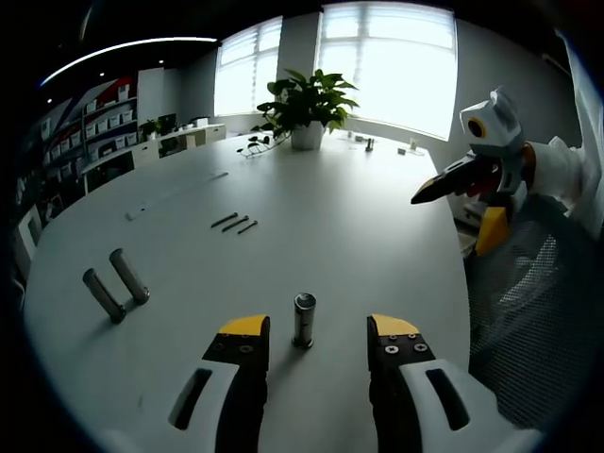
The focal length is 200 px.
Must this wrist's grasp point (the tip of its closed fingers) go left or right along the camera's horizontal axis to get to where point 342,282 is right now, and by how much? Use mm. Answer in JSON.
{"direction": "right", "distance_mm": 27}

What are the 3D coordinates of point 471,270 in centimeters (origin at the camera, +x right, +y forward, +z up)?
(23.9, 23.2, -6.1)

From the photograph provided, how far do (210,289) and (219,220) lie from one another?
5.72 inches

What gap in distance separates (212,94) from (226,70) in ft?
2.010

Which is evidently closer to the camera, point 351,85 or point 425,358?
point 425,358

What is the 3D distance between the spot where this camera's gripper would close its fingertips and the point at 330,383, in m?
0.063

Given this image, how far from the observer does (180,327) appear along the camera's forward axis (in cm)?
14.5

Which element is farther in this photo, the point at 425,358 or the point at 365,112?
the point at 365,112

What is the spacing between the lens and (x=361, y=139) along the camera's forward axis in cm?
122.0

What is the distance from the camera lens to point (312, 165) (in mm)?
591

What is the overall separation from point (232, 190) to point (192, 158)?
47.8cm

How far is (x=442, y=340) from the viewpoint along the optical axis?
15.1cm

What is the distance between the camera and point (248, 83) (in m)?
2.656

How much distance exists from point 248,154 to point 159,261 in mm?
589

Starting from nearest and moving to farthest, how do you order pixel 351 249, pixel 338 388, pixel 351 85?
pixel 338 388, pixel 351 249, pixel 351 85

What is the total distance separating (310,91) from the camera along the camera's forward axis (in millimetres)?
671

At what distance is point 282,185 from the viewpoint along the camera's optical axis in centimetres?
44.1

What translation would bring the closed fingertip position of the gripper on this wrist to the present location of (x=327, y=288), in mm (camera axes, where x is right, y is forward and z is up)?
(10, 93, -4)

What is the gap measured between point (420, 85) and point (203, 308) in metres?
2.589

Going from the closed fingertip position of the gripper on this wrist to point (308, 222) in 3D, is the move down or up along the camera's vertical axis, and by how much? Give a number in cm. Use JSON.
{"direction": "up", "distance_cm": 7.1}

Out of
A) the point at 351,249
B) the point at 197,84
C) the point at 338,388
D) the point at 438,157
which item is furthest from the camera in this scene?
the point at 197,84

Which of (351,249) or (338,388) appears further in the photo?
(351,249)

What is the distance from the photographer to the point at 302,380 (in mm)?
124

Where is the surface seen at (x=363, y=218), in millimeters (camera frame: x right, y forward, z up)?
(86, 342, 21)

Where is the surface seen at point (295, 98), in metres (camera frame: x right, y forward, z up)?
(-0.074, 0.667, 0.523)

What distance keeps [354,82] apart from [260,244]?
8.390 feet

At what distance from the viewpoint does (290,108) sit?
26.46 inches
